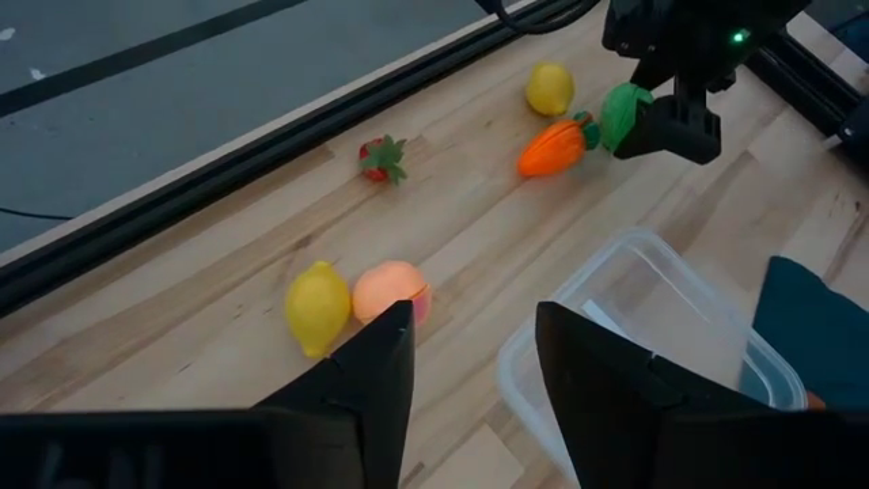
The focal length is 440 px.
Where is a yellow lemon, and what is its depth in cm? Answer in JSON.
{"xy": [547, 90], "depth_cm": 41.0}
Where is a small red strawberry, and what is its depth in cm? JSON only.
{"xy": [382, 151], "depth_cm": 34.7}
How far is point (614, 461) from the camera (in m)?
0.070
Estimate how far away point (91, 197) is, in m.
1.097
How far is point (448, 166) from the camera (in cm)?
38.8
